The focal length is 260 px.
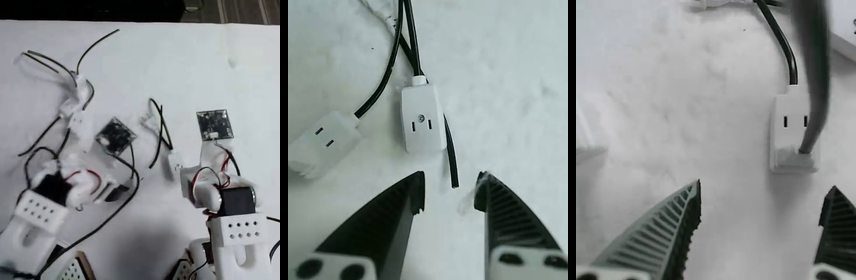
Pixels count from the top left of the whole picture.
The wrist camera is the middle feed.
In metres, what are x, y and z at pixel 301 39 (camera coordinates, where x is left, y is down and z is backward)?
(0.101, -0.080, -0.213)

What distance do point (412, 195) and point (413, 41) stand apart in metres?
0.13

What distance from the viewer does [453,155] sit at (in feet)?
0.66

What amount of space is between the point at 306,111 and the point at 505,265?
7.53 inches

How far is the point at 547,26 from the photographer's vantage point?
0.20 meters

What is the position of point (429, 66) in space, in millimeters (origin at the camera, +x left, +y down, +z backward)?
(-1, -58, -208)

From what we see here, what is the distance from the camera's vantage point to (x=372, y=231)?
9.1 centimetres

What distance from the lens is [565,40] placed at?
0.20 metres

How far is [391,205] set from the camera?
10.6 centimetres

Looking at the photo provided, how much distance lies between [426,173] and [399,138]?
0.114ft

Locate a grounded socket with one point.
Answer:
(421,120)

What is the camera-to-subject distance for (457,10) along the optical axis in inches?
8.16

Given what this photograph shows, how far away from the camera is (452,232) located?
0.679 feet

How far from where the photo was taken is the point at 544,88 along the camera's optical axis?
0.20 meters

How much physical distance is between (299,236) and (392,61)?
15.5cm
